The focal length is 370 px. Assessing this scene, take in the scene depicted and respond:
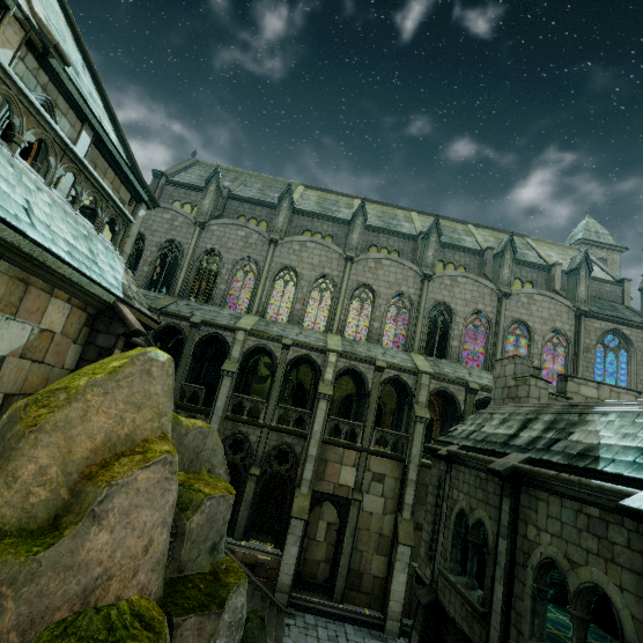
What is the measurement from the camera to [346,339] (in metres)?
26.6

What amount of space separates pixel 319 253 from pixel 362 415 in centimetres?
1269

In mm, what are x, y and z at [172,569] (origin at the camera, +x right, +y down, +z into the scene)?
(-2407, 4001, 5877)

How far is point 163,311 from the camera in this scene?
77.5 ft

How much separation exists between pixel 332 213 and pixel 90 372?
30.6 metres

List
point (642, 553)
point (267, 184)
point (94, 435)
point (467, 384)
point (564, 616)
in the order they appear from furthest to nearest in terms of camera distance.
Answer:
point (267, 184)
point (467, 384)
point (564, 616)
point (642, 553)
point (94, 435)

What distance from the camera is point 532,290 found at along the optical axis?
29.3 m

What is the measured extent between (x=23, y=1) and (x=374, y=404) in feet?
72.4

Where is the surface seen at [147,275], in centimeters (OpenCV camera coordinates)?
(-1311, -343, 2720)

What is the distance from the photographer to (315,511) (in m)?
21.5

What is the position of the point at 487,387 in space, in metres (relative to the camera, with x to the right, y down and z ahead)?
(10.56, 4.26, 24.21)

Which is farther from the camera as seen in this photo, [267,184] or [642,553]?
[267,184]

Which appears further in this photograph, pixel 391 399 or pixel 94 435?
pixel 391 399

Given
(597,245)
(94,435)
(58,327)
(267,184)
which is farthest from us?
(597,245)

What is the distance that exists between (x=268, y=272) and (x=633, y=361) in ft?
92.6

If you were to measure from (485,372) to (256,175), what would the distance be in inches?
1154

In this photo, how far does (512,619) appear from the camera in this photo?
803cm

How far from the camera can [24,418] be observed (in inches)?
195

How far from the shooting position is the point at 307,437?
2233 centimetres

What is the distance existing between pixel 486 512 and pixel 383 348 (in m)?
16.9

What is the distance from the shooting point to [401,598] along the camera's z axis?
65.3 ft

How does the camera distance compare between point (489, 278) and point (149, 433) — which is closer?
point (149, 433)

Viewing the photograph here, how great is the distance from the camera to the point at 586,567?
21.6 ft
